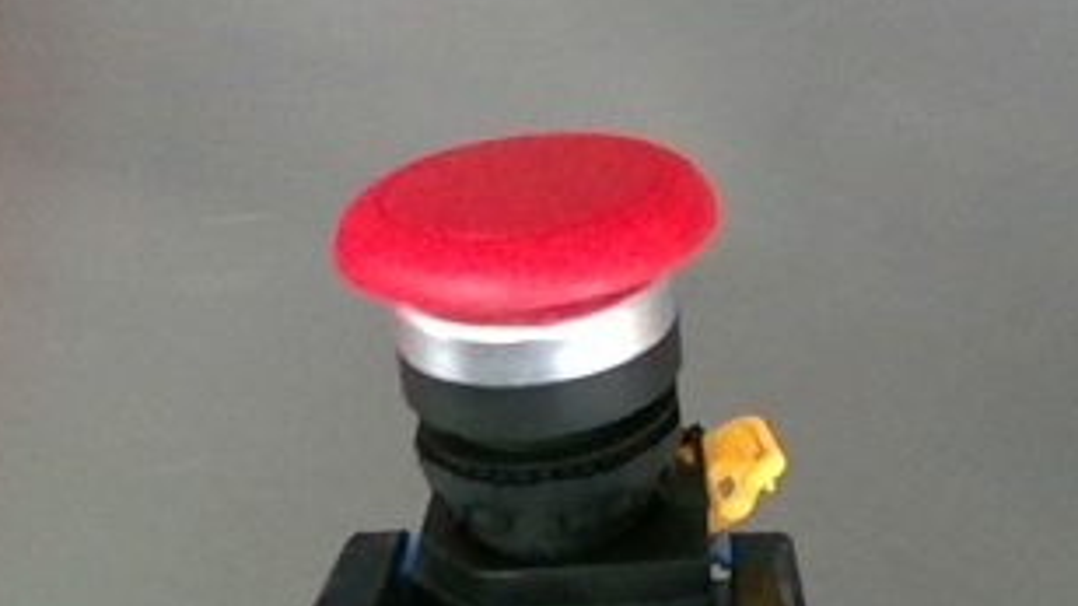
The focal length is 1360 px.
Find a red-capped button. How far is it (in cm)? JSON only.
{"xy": [519, 229], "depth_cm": 13.2}
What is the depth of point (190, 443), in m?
0.38
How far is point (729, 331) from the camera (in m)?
0.35
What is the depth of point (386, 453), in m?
0.37
